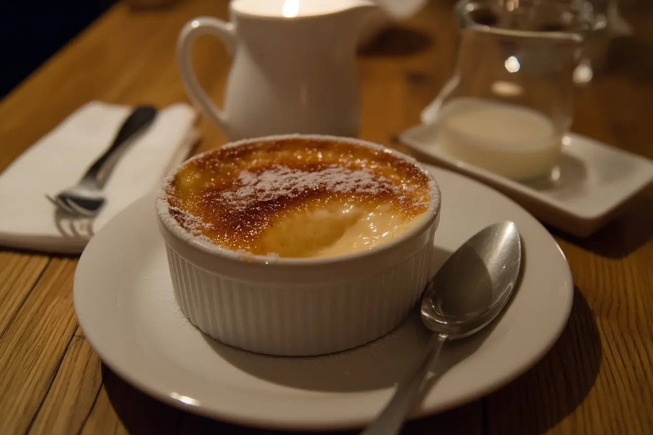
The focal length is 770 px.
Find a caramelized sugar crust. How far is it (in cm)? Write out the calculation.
Pixel: (288, 188)
Endpoints: (169, 200), (425, 176)
Size in pixels = √((425 - 169)² + (200 - 176)²) = 257 px
Real size ≈ 10.0 cm
Depth = focal length · real size / size in pixels = 770 · 10.0 / 257 = 30.0 cm
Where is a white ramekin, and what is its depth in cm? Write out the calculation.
Pixel: (299, 285)
Endpoints: (176, 289), (428, 277)
Size in pixels = √((428 - 176)² + (289 - 277)²) = 252 px
Real size ≈ 8.6 cm
Depth = focal length · real size / size in pixels = 770 · 8.6 / 252 = 26.3 cm
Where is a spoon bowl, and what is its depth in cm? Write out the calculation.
Pixel: (473, 283)
Endpoints: (436, 331), (516, 227)
Size in pixels = √((516 - 436)² + (331 - 227)²) = 131 px
Real size ≈ 4.9 cm
Depth = focal length · real size / size in pixels = 770 · 4.9 / 131 = 28.8 cm
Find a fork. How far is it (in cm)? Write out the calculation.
Pixel: (91, 180)
Endpoints: (67, 212), (151, 106)
Size in pixels = √((151 - 67)² + (212 - 106)²) = 135 px
Real size ≈ 6.2 cm
Depth = focal length · real size / size in pixels = 770 · 6.2 / 135 = 35.4 cm
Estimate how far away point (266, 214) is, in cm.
28.0
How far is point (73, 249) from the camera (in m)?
0.318
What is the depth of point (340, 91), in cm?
37.2
